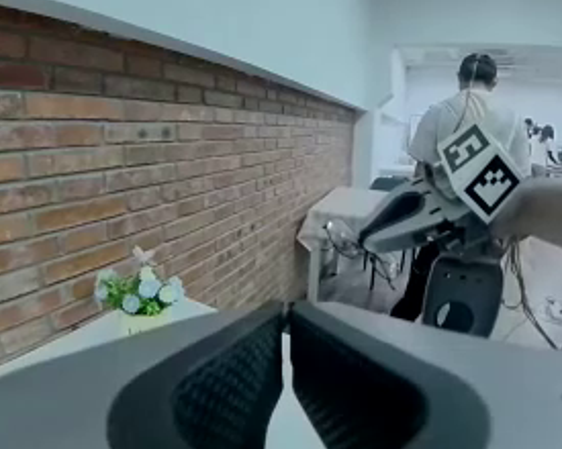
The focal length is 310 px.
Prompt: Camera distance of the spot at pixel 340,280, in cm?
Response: Somewhere near 258 centimeters.

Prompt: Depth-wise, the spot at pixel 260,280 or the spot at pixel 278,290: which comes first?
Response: The spot at pixel 260,280.

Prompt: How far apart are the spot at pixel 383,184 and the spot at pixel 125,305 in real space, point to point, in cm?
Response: Close to 241 centimeters.

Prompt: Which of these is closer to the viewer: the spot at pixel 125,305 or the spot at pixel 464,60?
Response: The spot at pixel 125,305 is closer to the camera.

